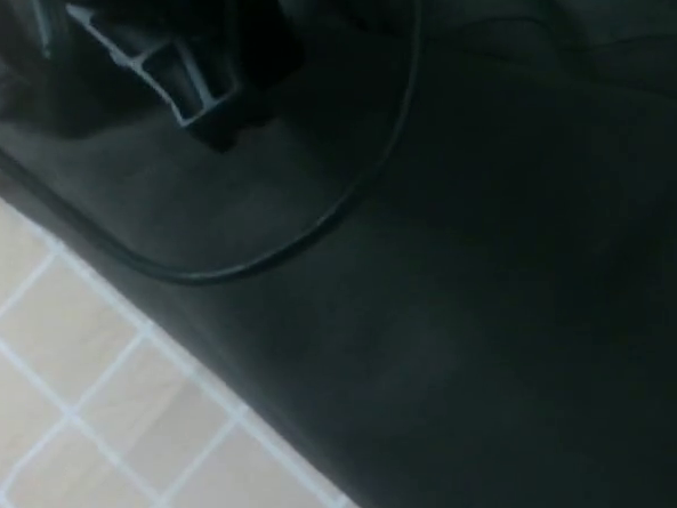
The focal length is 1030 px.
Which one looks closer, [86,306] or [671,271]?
[671,271]

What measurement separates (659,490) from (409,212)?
0.12 meters

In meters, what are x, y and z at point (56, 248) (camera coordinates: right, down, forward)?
(-0.105, -0.002, 0.396)

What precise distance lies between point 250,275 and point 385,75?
0.08 meters

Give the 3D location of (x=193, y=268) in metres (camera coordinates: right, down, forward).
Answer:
(-0.049, 0.005, 0.354)

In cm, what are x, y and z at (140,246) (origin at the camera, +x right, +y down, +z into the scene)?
(-6.7, -0.3, 36.1)

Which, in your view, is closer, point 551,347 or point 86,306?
point 551,347

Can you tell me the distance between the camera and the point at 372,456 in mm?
331

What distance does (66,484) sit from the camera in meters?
0.37

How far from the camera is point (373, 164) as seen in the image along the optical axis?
0.34 metres

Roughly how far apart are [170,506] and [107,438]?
0.03 meters

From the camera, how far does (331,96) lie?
1.167 feet

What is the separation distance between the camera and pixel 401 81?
1.152ft

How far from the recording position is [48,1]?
0.28 m

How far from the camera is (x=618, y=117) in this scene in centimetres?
33.3

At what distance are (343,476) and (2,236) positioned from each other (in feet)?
0.54

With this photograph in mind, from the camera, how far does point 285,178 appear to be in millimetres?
353

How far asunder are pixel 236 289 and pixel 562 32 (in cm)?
14.2

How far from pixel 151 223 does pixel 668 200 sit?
173 mm

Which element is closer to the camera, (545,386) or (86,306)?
(545,386)

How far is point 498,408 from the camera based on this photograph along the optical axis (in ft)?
1.05
